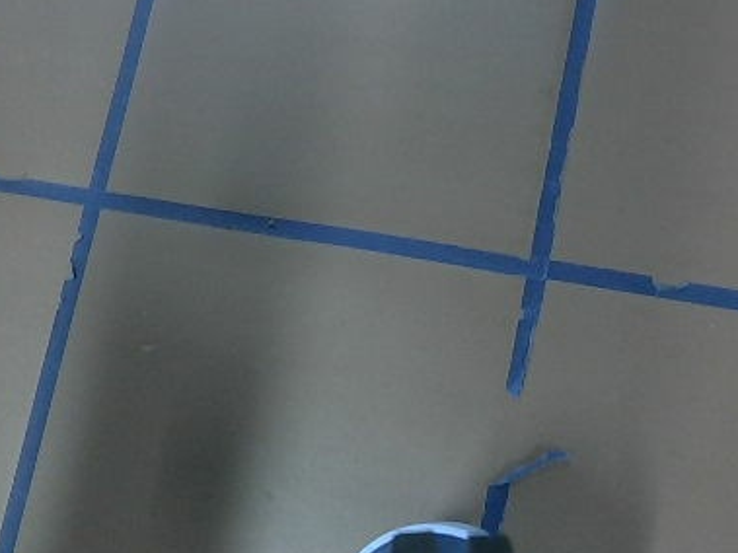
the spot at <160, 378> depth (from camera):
47cm
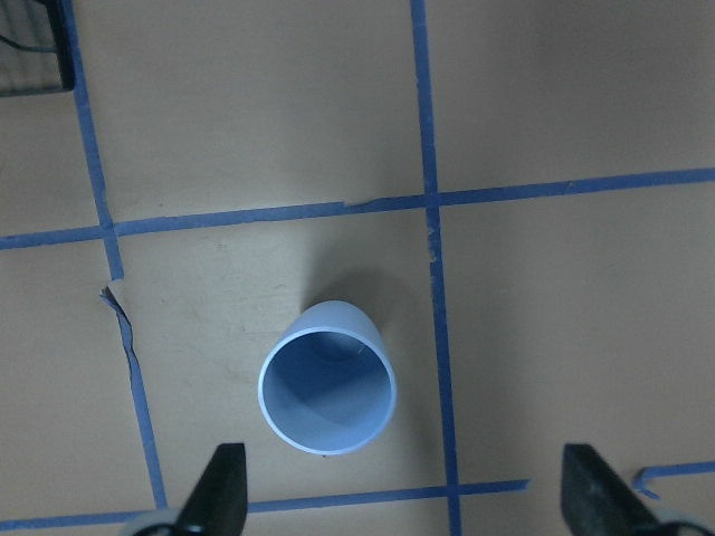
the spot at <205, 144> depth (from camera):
37cm
